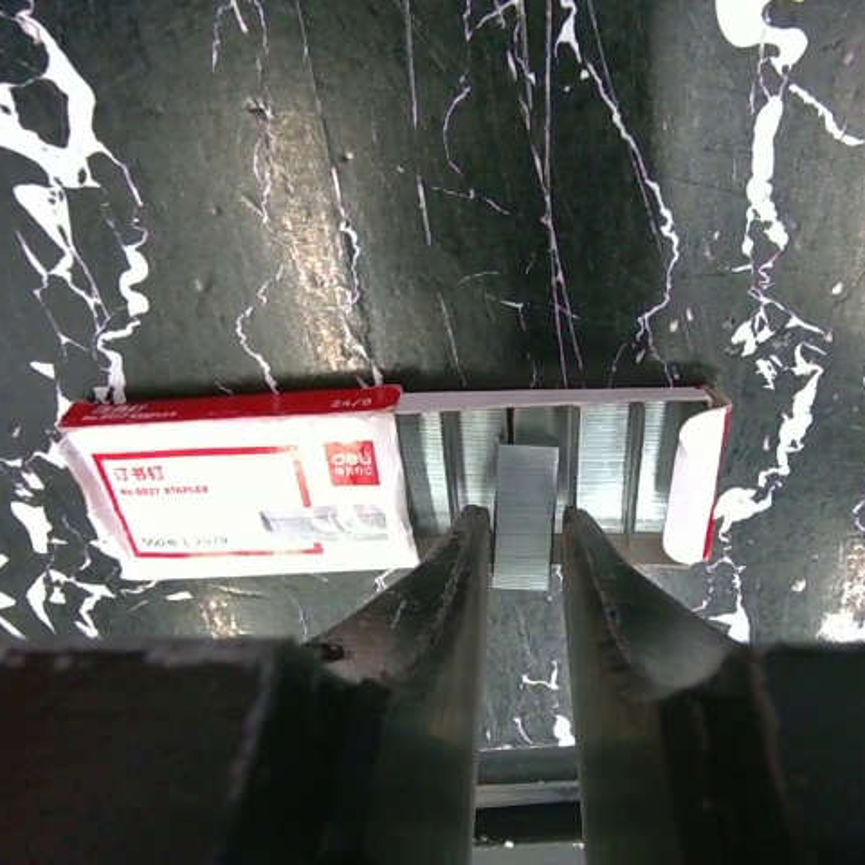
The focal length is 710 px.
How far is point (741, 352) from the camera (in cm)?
14.2
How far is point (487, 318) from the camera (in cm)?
13.8
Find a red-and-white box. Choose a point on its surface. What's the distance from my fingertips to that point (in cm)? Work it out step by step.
Where the fingertips would meet: pixel (528, 532), depth ~ 14.9 cm
Red-and-white box: pixel (271, 482), depth ~ 14.3 cm
Ahead = object depth - fingertip depth = 14.3 - 14.9 = -0.6 cm
Right of the fingertips ~ -5.2 cm
Down from the fingertips ~ -1.1 cm
Total distance = sqrt(ahead**2 + right**2 + down**2) = sqrt((-0.6)**2 + (-5.2)**2 + (-1.1)**2) = 5.3 cm
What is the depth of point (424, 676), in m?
0.076
